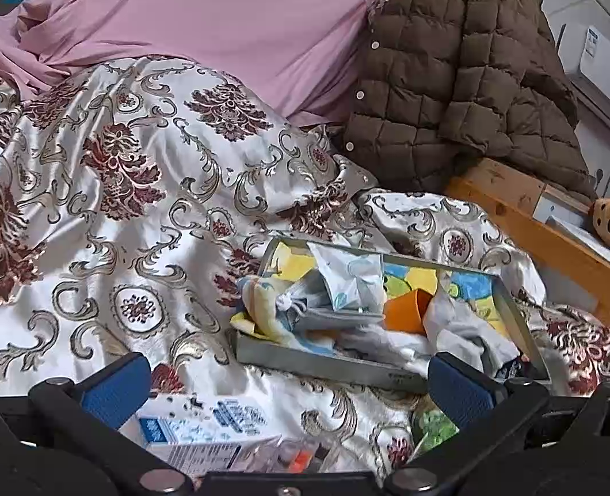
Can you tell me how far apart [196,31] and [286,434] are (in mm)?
1094

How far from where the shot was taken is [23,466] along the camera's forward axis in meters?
0.053

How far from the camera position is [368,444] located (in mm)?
372

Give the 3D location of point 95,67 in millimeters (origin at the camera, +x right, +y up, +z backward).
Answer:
(-458, 400, -810)

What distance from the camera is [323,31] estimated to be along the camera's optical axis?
122.9 centimetres

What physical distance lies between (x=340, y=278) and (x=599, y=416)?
1.258 ft

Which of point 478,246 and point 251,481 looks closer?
point 251,481

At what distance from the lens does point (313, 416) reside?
392mm

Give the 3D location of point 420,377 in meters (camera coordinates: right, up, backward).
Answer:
(0.121, -0.133, -0.424)

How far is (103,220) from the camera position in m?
0.541

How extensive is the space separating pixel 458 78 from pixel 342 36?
0.470 metres

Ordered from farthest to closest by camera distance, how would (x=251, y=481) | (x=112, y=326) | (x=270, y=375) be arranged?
(x=270, y=375) → (x=112, y=326) → (x=251, y=481)

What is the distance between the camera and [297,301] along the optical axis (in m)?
0.436

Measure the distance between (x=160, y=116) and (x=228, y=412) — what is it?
578 millimetres

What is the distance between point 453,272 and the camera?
0.654m

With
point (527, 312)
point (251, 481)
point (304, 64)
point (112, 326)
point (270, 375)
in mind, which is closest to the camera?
point (251, 481)

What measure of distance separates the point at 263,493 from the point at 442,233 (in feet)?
2.606

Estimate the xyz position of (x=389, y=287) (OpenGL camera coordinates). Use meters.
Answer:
(0.124, -0.058, -0.623)

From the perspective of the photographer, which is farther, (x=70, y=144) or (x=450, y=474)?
(x=70, y=144)

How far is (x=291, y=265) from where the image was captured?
2.076 ft

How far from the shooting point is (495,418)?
0.078 meters

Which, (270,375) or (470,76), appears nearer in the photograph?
(270,375)

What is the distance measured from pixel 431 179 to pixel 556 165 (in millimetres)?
326
